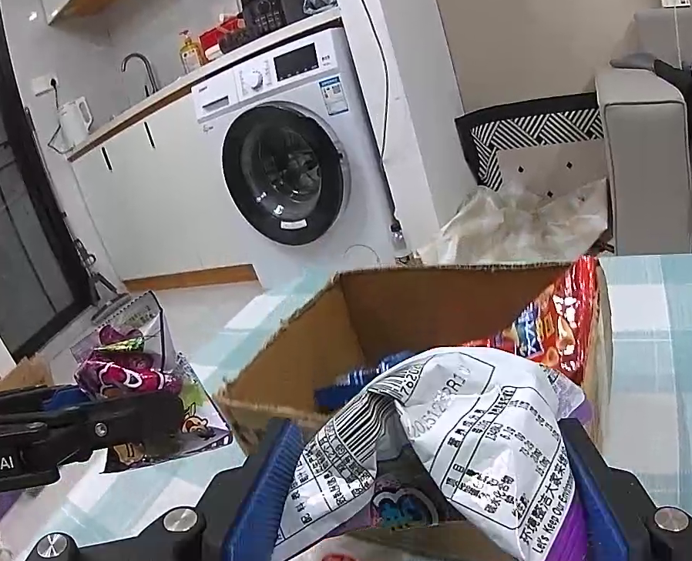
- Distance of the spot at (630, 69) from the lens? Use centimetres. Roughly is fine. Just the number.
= 118
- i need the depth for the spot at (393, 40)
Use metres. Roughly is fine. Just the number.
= 1.20
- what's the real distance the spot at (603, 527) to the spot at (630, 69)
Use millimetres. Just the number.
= 1566
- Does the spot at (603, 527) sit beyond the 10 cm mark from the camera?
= no
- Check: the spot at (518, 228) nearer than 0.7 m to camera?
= no
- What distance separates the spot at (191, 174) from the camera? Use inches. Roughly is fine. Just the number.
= 73
